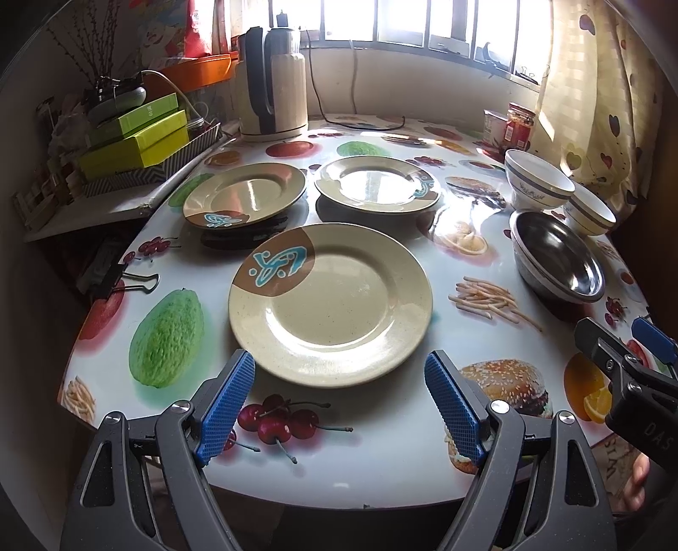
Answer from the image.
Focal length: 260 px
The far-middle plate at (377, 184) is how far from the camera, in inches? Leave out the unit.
11.6
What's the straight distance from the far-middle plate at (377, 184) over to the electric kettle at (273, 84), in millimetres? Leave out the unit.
291
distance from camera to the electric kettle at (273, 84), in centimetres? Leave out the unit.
35.2
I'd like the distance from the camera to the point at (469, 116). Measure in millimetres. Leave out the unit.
570
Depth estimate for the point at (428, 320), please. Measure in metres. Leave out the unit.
0.165
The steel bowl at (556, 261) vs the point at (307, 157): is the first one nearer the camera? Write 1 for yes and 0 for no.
1
